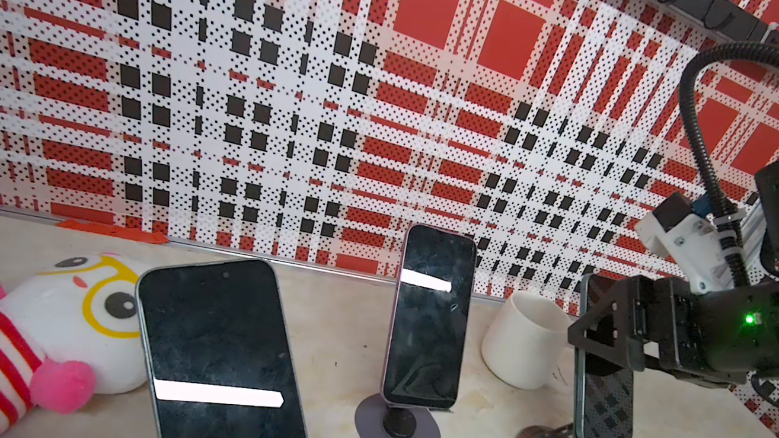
1. Estimate depth: the plush toy located at (x=44, y=345).
About 0.272 metres from the camera.
2. I'm curious how wide the white mug located at (x=526, y=337) is.
Best guess: 0.082 metres.
3. ok so the big phone located at (x=605, y=381) and the white mug located at (x=526, y=337), which one is further away from the camera in this shot
The white mug is deeper.
4. How far is it from the plush toy located at (x=44, y=345) over to the white mug located at (x=526, y=337)?
I get 0.426 metres.
